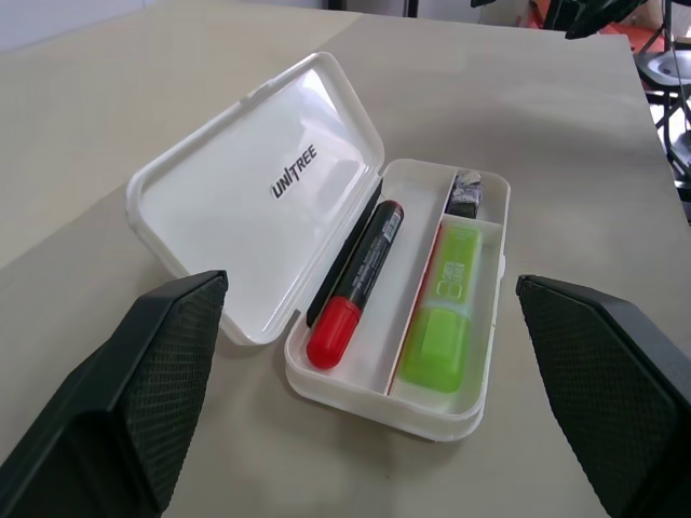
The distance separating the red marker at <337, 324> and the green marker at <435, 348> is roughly 0.04 metres.
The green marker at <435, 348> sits 0.18 metres from the camera.
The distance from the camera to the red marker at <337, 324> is 0.19 metres.
